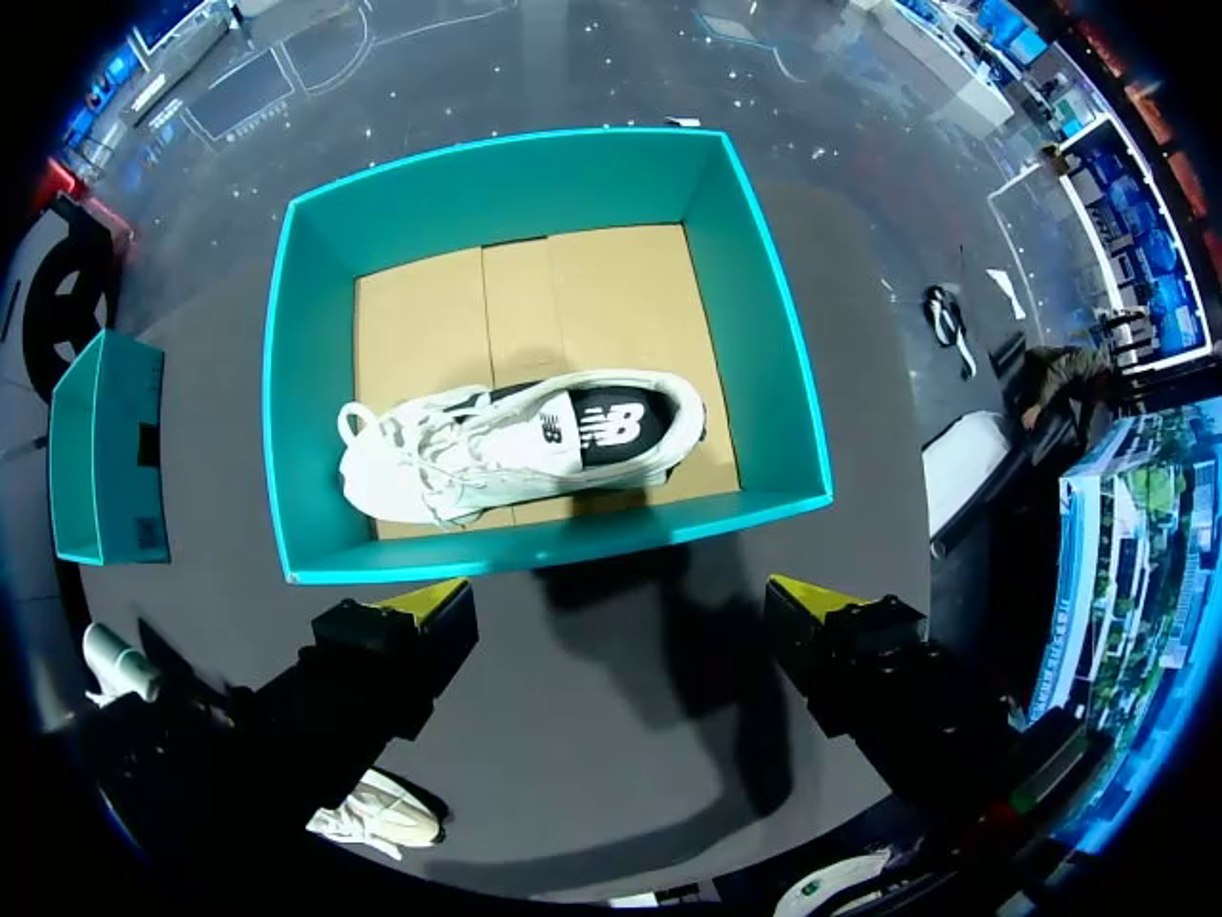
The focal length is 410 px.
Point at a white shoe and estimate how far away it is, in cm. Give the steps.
Position in the image: (516, 440)
Edge pixels: (514, 387), (530, 500)
Apparent size = √((530 − 514)² + (500 − 387)²) = 114 px
Real size ≈ 7.6 cm
Depth = focal length × real size ÷ apparent size = 410 × 7.6 ÷ 114 = 27.3 cm
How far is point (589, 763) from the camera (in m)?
0.327
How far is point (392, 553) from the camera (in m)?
0.256
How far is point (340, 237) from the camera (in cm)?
27.1
